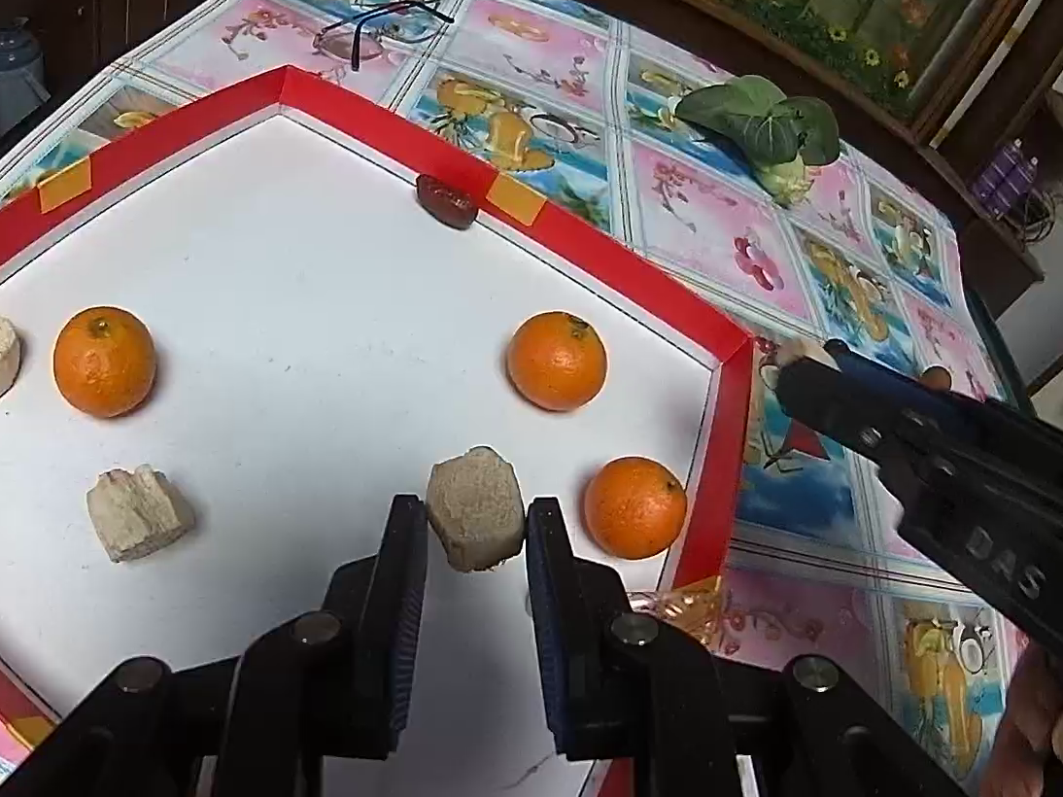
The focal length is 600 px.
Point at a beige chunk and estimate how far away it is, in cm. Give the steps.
Pixel: (476, 507)
Edges: (456, 456), (499, 565)
Size in the image = sqrt((499 - 456)^2 + (565 - 456)^2) = 117 px
Real size ≈ 2.4 cm
Distance = focal length * real size / size in the image = 600 * 2.4 / 117 = 12.3 cm
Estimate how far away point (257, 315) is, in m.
0.20
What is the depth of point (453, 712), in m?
0.14
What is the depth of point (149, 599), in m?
0.13
